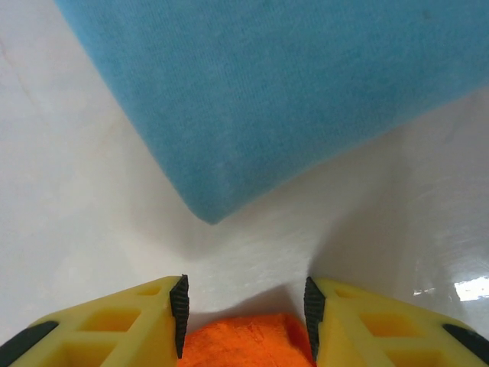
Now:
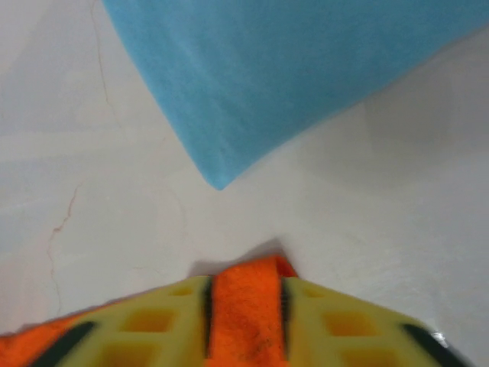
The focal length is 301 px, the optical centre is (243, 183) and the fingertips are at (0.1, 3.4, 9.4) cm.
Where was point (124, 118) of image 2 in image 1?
[35, 85]
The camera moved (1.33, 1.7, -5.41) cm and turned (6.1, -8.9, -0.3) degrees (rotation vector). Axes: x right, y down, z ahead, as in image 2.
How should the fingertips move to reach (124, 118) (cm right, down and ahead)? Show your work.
Match in image 1: (35, 85)
Lens distortion: small
Without the rotation = (35, 85) rotated by (-6.1, 8.9, 0.3) degrees = (103, 125)
Shift in x = 103 - 124 = -21 px
Pixels from centre = 103 - 243 = -140 px
Depth = (focal length · move right - pixels from centre · move ahead) / shift = (301 · 1.33 - (-140) · (-5.41)) / (-21) = (400.33 - 757.4) / (-21) = -357.07 / (-21) = 17.0 cm
Right of the camera = (x - centre x) · depth / focal length = (124 - 243) · 17.0 / 301 = -6.7 cm
Down from the camera = (y - centre y) · depth / focal length = (118 - 183) · 17.0 / 301 = -3.7 cm
Offset = (right, down, depth) - fingertips = (-6.7, -3.7, 17.0) - (0.1, 3.4, 9.4) = (-6.8, -7.1, 7.6) cm
Would the fingertips close on that exact spot? no
